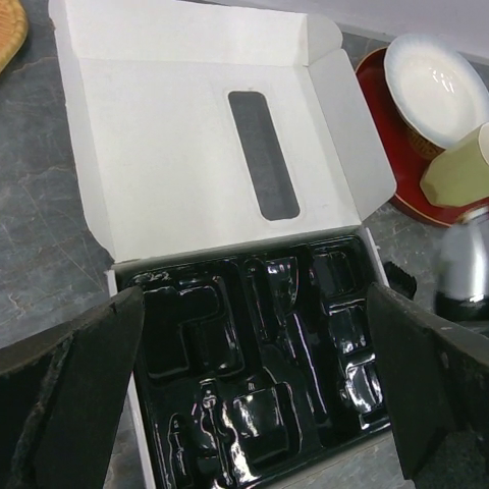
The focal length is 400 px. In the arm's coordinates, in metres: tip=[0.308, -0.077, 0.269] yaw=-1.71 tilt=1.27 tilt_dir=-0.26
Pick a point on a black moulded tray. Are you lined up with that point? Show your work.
Black moulded tray: at (255, 371)
Going straight down, the gripper lands at: (169, 353)
Gap right in the image ≈ 0.076 m
Gap up in the image ≈ -0.013 m
Image right, in the arm's axes = (cos(yaw), sin(yaw)) = (cos(-1.71), sin(-1.71)) = (-0.139, -0.990)
Image up, in the arm's axes = (-sin(yaw), cos(yaw)) = (0.990, -0.139)
Move = gap right · image right + gap up · image up = 0.076 · (-0.139, -0.990) + (-0.013) · (0.990, -0.139) = (-0.023, -0.073) m
Target = tip + move = (0.308, -0.077) + (-0.023, -0.073) = (0.285, -0.150) m
Distance to move = √((-0.023)² + (-0.073)²) = 0.077 m
Lined up (within 0.02 m)? 0.077 ≥ 0.02, so no
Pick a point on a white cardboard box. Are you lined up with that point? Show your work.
White cardboard box: at (153, 68)
Going straight down, the gripper lands at: (169, 353)
Gap right in the image ≈ -0.041 m
Gap up in the image ≈ 0.275 m
Image right, in the arm's axes = (cos(yaw), sin(yaw)) = (cos(-1.71), sin(-1.71)) = (-0.139, -0.990)
Image up, in the arm's axes = (-sin(yaw), cos(yaw)) = (0.990, -0.139)
Move = gap right · image right + gap up · image up = -0.041 · (-0.139, -0.990) + 0.275 · (0.990, -0.139) = (0.278, 0.002) m
Target = tip + move = (0.308, -0.077) + (0.278, 0.002) = (0.586, -0.075) m
Distance to move = √(0.278² + 0.002²) = 0.278 m
Lined up (within 0.02 m)? 0.278 ≥ 0.02, so no
